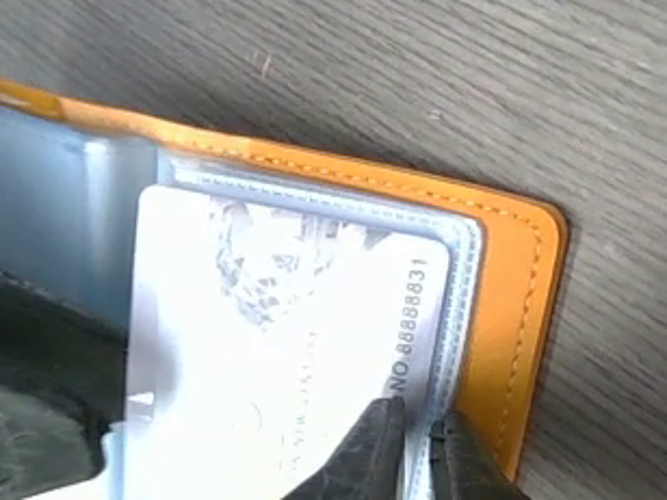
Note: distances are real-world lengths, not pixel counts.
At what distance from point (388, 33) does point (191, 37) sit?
5.5 centimetres

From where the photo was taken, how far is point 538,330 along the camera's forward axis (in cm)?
13.2

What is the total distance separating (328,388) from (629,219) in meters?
0.060

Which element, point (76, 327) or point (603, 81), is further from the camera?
point (76, 327)

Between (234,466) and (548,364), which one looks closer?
(548,364)

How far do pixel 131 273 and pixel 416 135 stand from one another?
6.2cm

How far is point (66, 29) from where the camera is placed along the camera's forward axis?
220mm

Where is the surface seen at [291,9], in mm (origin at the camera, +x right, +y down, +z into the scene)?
(-8, -45, 166)

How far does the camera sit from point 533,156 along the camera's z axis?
0.435 ft

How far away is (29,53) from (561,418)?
6.74 inches

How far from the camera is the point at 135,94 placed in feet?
0.669

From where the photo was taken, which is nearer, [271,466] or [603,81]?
[603,81]

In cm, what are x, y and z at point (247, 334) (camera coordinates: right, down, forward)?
(-1.5, 1.5, 15.0)

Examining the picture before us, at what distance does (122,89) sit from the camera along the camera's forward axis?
20.8cm

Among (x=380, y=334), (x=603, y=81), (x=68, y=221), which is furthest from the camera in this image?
(x=68, y=221)

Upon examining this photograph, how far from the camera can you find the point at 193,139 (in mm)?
166

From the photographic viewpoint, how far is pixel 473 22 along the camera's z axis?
138 millimetres

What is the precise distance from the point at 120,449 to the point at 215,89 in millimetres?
76

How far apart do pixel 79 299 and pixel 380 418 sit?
6.8cm

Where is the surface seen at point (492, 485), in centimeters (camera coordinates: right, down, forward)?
(1.9, 2.9, 10.0)

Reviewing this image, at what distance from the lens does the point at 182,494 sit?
159 mm

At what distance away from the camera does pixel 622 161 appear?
12.2 cm

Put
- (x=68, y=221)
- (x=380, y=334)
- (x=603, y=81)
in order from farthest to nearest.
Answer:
(x=68, y=221) → (x=380, y=334) → (x=603, y=81)
